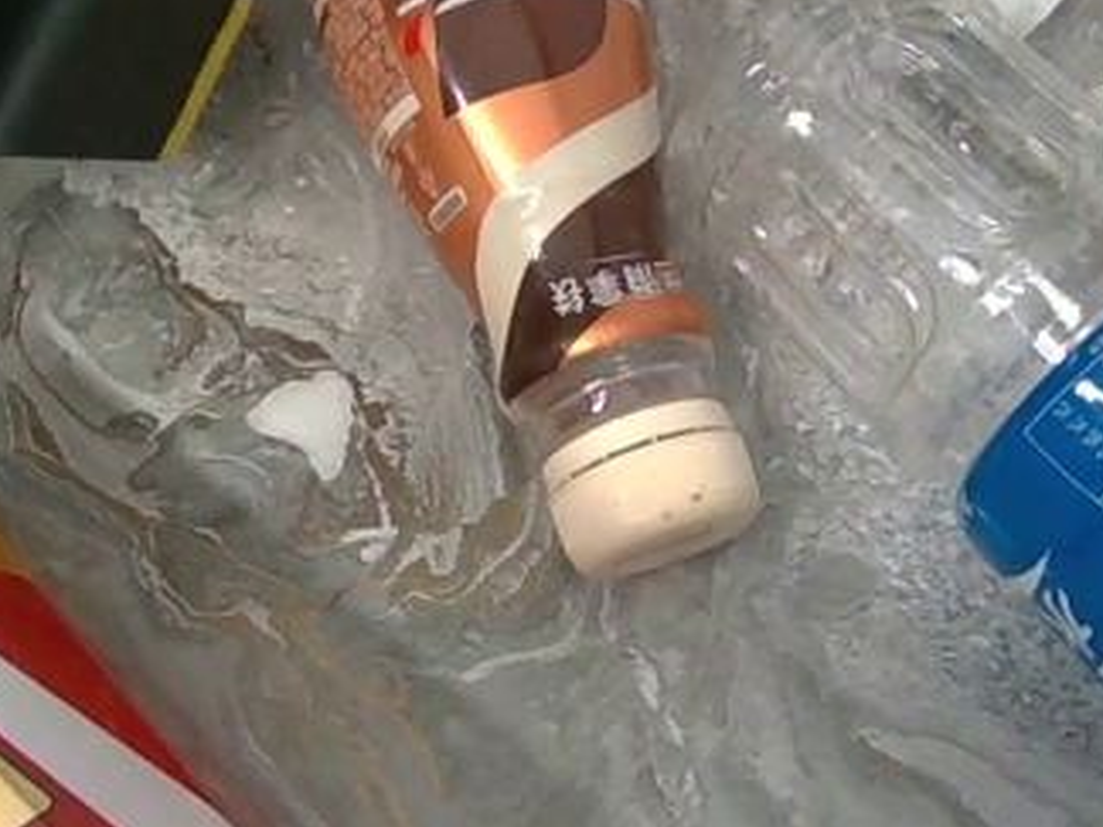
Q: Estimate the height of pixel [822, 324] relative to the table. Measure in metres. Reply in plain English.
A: Measured up from the table, pixel [822, 324] is at 0.036 meters.
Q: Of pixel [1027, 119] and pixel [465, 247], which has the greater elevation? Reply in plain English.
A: The one that's higher is pixel [1027, 119].
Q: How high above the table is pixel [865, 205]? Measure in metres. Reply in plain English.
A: Measured up from the table, pixel [865, 205] is at 0.053 meters.
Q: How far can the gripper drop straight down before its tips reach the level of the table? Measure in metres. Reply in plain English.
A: The fingertips are 0.120 meters off the table.
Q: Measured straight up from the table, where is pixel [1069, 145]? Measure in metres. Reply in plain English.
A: Pixel [1069, 145] is 0.059 meters above the table.
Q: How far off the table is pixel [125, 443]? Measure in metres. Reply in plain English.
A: Relative to the table, the height of pixel [125, 443] is 0.000 meters.
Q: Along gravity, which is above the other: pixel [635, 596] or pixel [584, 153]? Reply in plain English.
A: Of pixel [635, 596] and pixel [584, 153], pixel [584, 153] is higher.
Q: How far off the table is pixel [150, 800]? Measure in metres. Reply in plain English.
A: Measured up from the table, pixel [150, 800] is at 0.058 meters.
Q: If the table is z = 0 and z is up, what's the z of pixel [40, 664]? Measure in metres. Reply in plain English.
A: Pixel [40, 664] is 0.056 meters above the table.
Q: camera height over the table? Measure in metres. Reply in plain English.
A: The camera is 0.218 meters above the table.
